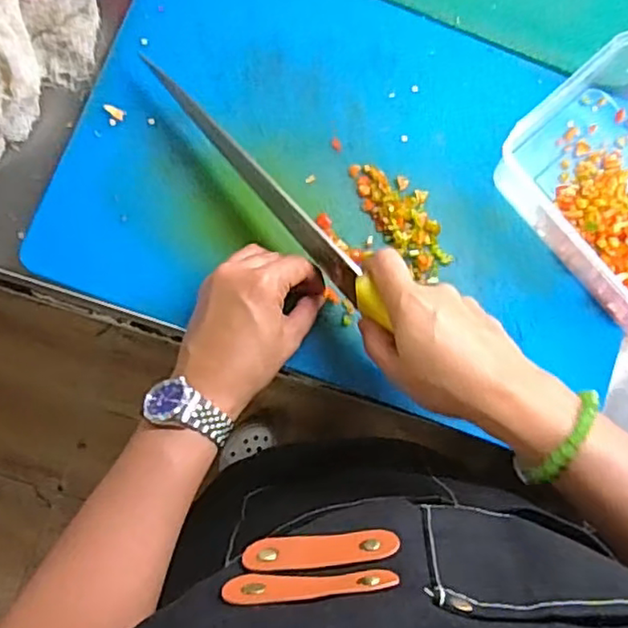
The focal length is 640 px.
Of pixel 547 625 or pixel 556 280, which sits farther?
pixel 556 280

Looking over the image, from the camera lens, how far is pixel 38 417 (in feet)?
4.408

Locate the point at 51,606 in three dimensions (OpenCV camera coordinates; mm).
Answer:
(-128, 143, 313)

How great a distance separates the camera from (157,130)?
486 mm

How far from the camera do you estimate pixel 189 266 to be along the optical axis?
0.486 m

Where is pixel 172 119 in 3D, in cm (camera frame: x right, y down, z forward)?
(-10.6, -14.6, 48.6)

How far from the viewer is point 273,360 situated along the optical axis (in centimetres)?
40.9

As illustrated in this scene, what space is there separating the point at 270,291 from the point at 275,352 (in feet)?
0.131

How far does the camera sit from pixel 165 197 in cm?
48.6

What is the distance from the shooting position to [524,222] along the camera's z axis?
1.643ft

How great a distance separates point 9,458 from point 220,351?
3.691 ft

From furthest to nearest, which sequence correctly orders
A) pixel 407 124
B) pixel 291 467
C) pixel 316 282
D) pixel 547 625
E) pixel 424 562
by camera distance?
1. pixel 291 467
2. pixel 407 124
3. pixel 316 282
4. pixel 424 562
5. pixel 547 625

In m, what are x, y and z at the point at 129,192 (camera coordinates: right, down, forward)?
(-0.137, -0.091, 0.484)

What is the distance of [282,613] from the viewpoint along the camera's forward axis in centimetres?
21.7

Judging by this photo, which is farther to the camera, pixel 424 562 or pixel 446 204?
pixel 446 204

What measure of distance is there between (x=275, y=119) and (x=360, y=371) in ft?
0.669

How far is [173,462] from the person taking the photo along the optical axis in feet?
1.197

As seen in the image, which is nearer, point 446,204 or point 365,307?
point 365,307

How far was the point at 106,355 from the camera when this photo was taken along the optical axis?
132.8 cm

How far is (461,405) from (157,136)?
0.302m

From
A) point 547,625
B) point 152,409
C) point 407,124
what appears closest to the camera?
point 547,625

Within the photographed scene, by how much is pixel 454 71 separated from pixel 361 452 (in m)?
0.353

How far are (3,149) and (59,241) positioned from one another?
0.083m
